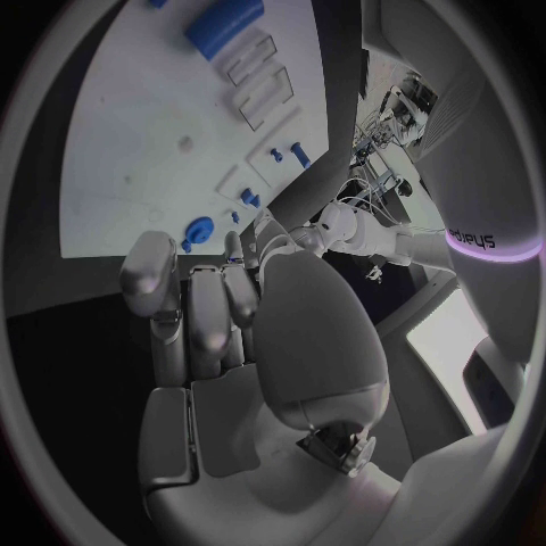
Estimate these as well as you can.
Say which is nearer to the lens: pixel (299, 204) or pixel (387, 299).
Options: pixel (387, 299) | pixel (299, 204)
pixel (299, 204)
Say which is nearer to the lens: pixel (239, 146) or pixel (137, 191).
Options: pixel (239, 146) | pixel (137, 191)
pixel (137, 191)
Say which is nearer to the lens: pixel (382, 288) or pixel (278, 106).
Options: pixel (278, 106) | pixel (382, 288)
pixel (278, 106)
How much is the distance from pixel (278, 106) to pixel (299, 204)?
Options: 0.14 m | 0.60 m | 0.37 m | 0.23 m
0.37 m
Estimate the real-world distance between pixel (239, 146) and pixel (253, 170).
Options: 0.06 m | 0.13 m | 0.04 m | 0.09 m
0.06 m
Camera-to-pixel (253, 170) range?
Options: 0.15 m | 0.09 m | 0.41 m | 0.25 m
0.25 m
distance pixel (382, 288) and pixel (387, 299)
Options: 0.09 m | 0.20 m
0.20 m
